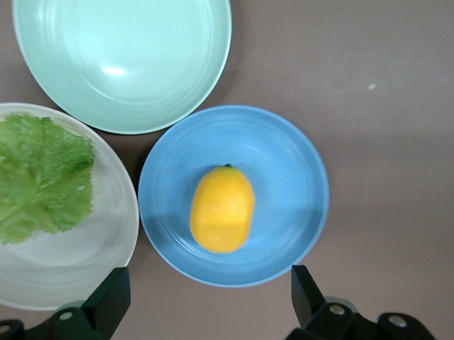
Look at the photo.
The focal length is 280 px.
Looking at the gripper camera image, is the lemon narrower than 14 cm? Yes or no?

Yes.

Across the image, toward the lemon, which way does the lettuce need to go? Left or right?

right

